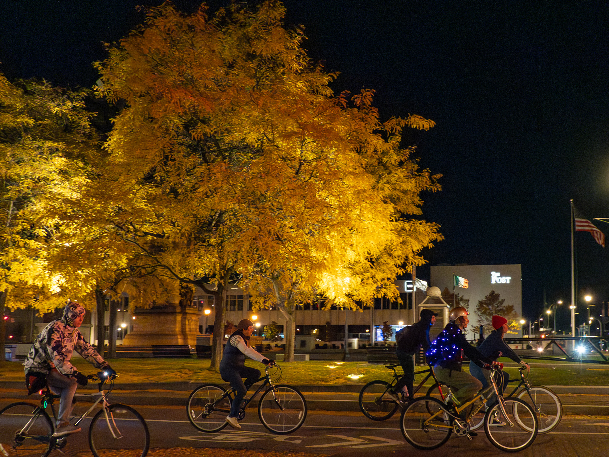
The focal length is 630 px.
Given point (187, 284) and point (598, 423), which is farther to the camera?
point (187, 284)

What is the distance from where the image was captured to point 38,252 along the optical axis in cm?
1938

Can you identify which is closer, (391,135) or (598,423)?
(598,423)

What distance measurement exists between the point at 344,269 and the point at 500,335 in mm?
10419

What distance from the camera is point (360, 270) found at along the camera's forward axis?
21.8 metres

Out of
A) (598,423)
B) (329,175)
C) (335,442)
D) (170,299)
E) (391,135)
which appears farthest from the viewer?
(170,299)

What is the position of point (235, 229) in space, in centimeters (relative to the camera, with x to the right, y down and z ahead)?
(-196, 2, 1794)

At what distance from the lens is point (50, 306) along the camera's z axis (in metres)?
24.1

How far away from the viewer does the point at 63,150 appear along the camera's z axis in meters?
22.5

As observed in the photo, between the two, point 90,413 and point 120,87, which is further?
point 120,87

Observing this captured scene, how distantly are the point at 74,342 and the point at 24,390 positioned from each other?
13.0 meters

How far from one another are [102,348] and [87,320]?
43.4m

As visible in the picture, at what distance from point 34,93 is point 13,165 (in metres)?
3.88

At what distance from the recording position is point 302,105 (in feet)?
55.3

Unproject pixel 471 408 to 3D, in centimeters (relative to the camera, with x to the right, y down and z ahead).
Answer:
(230, 248, 868)

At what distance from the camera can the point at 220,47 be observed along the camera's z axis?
17.8 meters

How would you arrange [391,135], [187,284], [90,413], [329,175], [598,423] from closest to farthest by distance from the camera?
[90,413]
[598,423]
[329,175]
[391,135]
[187,284]

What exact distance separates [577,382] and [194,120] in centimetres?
1256

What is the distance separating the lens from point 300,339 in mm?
44502

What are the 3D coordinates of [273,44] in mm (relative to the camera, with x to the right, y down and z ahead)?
(-859, -5030, 17247)

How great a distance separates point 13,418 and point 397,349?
6483 mm

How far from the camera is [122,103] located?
29670mm

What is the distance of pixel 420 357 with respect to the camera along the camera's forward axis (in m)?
21.7
